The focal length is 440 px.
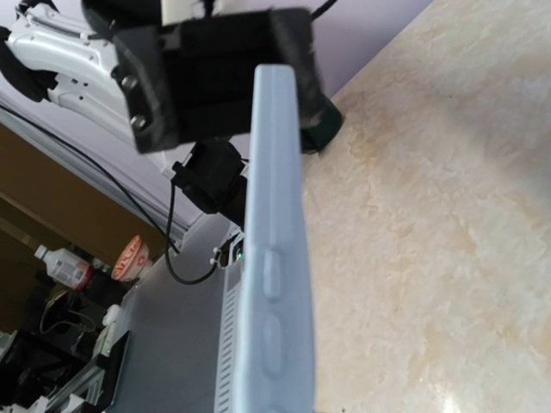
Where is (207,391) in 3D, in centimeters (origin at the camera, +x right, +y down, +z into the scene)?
(-7.4, 21.3, 47.9)

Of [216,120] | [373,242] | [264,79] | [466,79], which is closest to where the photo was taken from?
[264,79]

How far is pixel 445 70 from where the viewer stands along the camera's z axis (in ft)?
1.594

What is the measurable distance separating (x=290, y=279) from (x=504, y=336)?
23.7 centimetres

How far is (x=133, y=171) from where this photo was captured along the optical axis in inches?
32.85

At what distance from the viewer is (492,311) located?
0.886 feet

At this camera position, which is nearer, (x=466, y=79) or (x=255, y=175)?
(x=255, y=175)

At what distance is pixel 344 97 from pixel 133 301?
0.614m

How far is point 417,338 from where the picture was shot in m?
0.306

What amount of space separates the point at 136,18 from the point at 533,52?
0.361 m

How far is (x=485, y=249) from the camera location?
304mm

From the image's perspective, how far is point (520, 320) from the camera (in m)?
0.249

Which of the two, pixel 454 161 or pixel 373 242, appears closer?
pixel 454 161

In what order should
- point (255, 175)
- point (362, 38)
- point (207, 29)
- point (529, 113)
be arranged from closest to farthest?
point (255, 175)
point (207, 29)
point (529, 113)
point (362, 38)

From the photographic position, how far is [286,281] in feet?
0.248

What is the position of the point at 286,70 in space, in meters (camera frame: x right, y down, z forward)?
(0.004, -0.040, 0.127)

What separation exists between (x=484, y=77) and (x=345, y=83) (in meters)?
0.333

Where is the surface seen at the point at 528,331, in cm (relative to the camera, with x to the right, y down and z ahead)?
(15.7, 7.7, 24.1)

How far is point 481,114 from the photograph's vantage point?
0.391 metres

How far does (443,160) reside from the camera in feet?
1.310

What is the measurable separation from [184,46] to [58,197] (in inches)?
63.02

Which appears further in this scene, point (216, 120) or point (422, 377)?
point (422, 377)

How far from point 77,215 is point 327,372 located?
1532 mm
